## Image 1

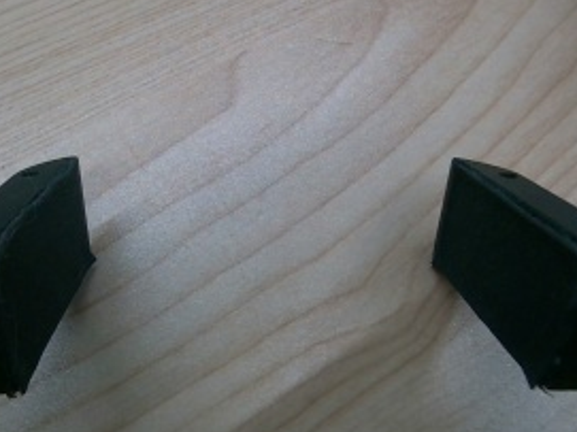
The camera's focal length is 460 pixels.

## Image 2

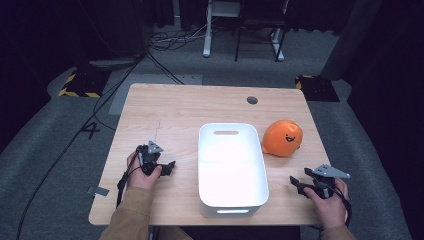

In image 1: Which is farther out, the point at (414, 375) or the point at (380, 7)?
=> The point at (380, 7).
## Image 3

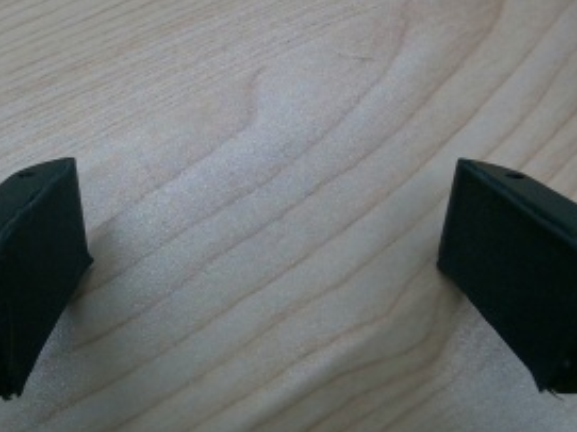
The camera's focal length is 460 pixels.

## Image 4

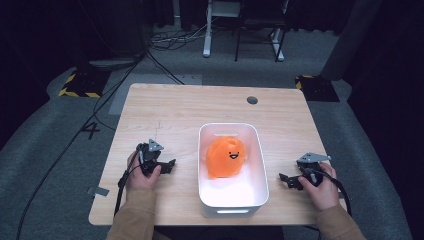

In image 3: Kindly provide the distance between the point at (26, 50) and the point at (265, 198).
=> Approximately 7.7 cm.
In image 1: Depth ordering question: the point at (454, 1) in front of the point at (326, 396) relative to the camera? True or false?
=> False.
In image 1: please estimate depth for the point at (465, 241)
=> Approximately 9.0 cm.
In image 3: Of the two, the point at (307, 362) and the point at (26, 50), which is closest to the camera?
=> The point at (307, 362).
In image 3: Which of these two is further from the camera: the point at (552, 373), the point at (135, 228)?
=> The point at (135, 228).
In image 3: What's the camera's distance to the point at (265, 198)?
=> Approximately 10.9 cm.
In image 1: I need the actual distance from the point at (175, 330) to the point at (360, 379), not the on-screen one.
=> Approximately 3.9 cm.
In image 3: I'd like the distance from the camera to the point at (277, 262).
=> Approximately 10.4 cm.
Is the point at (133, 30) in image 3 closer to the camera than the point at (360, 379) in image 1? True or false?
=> False.
